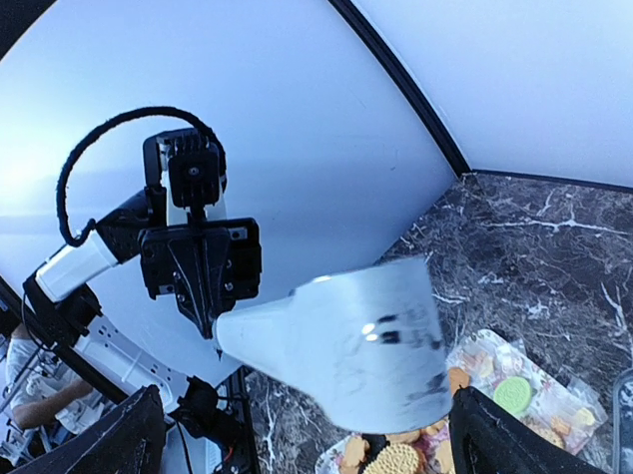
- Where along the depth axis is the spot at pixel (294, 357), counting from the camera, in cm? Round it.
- ~6 centimeters
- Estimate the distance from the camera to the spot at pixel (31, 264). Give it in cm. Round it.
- ~58 centimeters
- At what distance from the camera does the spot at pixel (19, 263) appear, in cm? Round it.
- ~57 centimeters
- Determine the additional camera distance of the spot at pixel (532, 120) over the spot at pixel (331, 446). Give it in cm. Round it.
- ~7 centimeters
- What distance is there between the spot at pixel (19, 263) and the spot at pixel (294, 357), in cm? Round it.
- ~85 centimeters
